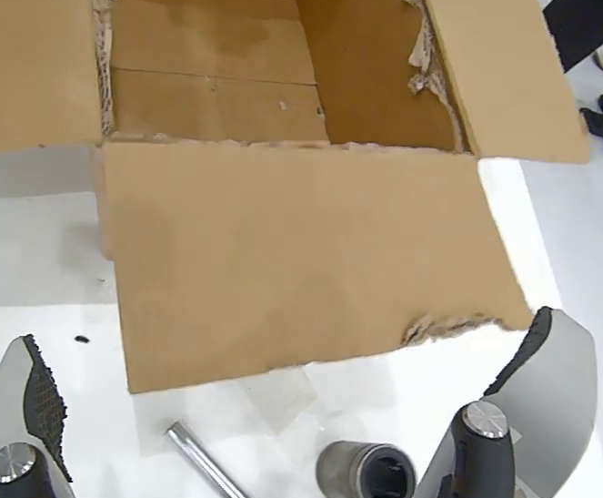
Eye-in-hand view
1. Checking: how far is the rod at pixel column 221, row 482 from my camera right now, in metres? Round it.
Approximately 0.31 metres.
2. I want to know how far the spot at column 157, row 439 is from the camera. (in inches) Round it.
Approximately 12 inches.
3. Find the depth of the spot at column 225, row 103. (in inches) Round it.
Approximately 17 inches.
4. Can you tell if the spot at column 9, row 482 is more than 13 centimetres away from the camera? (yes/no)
No.
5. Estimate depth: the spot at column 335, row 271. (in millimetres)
Approximately 226 millimetres.
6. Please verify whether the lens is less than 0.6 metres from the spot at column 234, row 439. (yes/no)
Yes.
